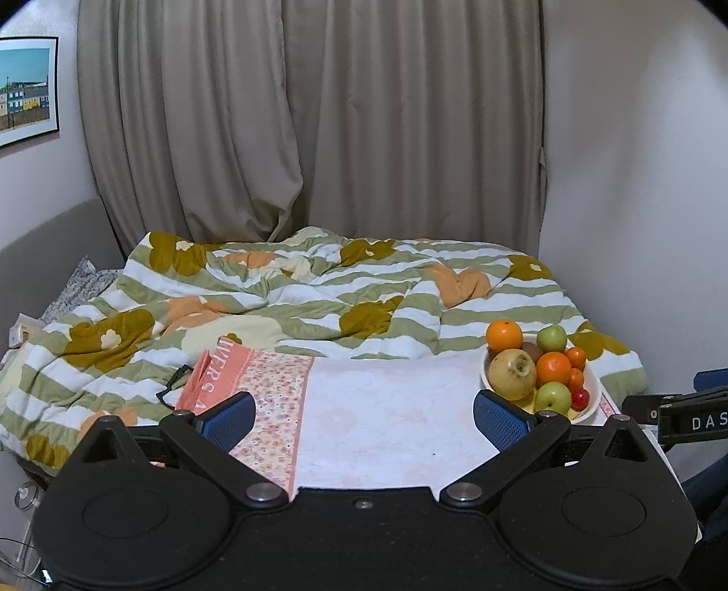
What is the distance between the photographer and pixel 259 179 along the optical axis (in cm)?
129.3

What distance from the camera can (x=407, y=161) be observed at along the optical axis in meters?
1.389

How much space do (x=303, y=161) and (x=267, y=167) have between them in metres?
0.166

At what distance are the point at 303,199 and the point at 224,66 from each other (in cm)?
73.0

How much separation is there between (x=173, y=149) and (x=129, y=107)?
1.171 feet

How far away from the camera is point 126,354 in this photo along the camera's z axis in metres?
0.834

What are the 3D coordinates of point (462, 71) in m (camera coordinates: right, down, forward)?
(0.420, -1.044, 1.122)

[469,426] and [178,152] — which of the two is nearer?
[469,426]

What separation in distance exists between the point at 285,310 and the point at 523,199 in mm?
1215

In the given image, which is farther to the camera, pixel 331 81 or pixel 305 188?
pixel 305 188

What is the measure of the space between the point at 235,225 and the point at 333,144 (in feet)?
1.831

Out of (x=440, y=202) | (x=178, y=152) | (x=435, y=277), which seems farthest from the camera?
(x=440, y=202)

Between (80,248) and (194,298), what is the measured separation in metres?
0.773

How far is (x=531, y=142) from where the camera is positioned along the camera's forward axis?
4.103 feet

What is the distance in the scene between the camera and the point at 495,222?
1567 millimetres

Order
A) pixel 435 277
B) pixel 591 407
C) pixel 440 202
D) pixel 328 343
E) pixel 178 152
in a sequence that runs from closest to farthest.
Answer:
pixel 591 407, pixel 328 343, pixel 435 277, pixel 178 152, pixel 440 202

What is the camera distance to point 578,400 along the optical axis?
1.356ft

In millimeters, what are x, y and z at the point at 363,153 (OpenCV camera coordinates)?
(-2, -723, 1381)

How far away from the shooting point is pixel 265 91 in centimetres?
109.7

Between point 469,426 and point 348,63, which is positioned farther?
point 348,63

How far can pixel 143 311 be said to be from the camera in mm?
924

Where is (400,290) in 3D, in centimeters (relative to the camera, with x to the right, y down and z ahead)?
(11.5, -8.4, 107.2)

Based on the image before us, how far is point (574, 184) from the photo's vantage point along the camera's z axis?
1085mm
